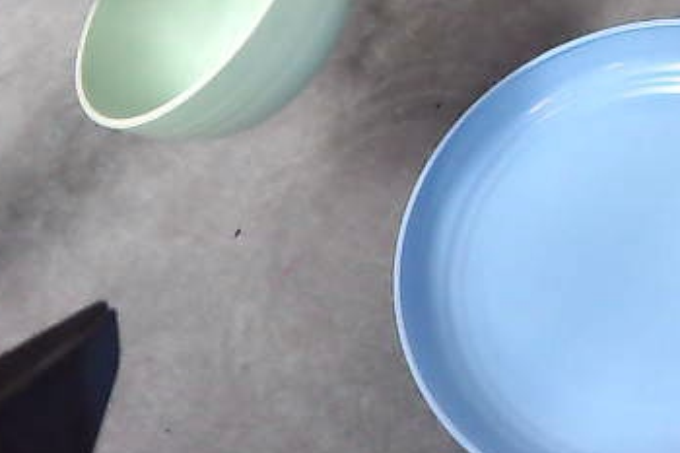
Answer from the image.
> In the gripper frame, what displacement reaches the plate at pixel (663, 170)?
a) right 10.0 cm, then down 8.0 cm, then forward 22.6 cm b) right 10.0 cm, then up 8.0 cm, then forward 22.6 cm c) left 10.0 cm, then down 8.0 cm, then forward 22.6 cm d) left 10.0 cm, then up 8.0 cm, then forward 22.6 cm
a
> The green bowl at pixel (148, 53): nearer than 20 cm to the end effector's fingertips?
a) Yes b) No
b
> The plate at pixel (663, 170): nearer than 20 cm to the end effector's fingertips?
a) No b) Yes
a
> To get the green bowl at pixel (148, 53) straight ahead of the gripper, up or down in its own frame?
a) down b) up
a
